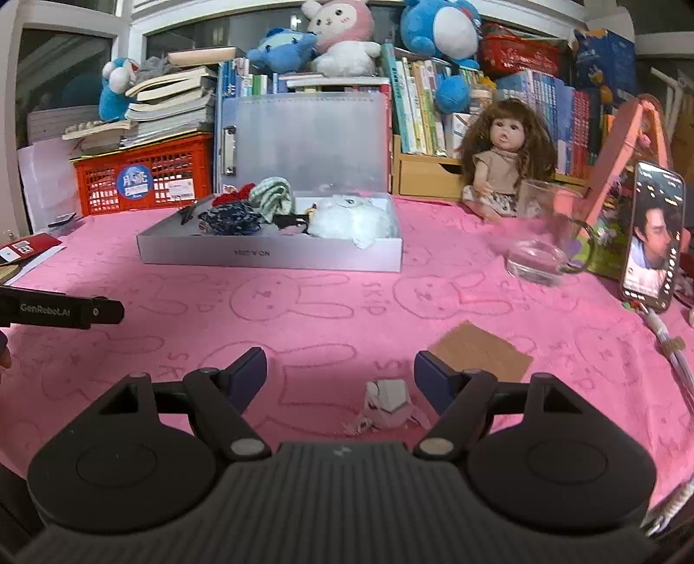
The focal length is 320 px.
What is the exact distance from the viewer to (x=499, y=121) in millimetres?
496

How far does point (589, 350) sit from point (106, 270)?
1.673 feet

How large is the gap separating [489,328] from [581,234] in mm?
224

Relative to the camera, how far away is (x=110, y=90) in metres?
0.51

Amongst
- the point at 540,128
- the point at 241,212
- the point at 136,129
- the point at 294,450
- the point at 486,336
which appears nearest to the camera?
the point at 294,450

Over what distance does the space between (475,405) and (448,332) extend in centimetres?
16.6

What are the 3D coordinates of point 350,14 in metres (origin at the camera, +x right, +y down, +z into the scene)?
(0.018, -0.587, 0.552)

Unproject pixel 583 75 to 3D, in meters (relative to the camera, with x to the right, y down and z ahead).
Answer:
(0.631, -0.527, 0.544)

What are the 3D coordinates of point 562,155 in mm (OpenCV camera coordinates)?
(534, -292, 615)

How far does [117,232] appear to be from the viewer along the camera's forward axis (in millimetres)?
465

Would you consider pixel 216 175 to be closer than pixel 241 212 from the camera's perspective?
No

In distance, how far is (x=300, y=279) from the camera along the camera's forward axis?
1.005 feet

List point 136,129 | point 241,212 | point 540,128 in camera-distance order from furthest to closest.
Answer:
point 136,129 > point 540,128 > point 241,212

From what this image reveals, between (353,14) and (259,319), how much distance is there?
69.9 cm

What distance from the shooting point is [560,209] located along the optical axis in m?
0.27

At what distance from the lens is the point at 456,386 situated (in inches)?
3.71

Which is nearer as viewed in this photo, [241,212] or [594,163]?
[241,212]

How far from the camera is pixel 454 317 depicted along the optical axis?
0.25 m

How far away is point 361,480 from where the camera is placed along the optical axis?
4.7 centimetres

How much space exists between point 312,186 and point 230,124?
209 mm

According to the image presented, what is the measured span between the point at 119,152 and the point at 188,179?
0.615 ft

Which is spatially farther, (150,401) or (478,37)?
(478,37)

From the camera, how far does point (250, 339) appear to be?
22.2 centimetres
